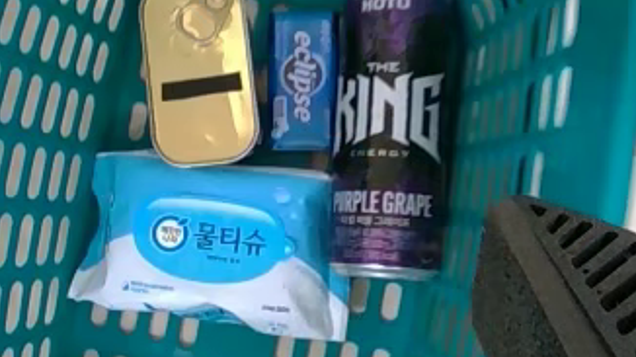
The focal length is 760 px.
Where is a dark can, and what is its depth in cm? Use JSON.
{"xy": [402, 22], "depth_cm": 37.8}
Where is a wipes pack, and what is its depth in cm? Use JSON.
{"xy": [217, 242], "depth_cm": 39.5}
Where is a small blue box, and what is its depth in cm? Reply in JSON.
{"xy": [303, 36], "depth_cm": 41.9}
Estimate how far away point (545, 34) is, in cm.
29.9
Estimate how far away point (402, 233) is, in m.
0.364
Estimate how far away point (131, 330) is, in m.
0.444
